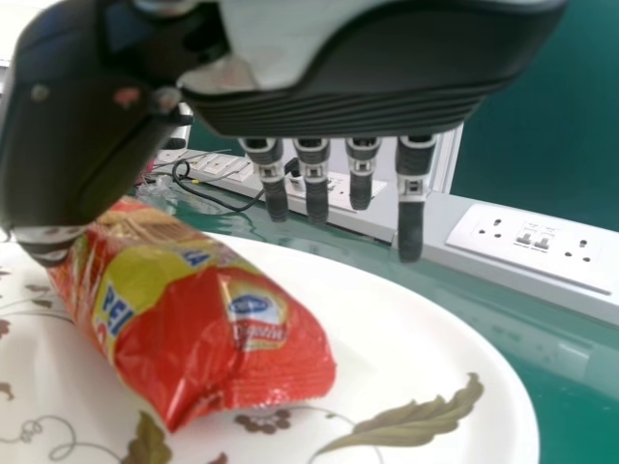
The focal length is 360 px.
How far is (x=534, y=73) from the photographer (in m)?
0.39

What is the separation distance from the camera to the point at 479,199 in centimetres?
45.2

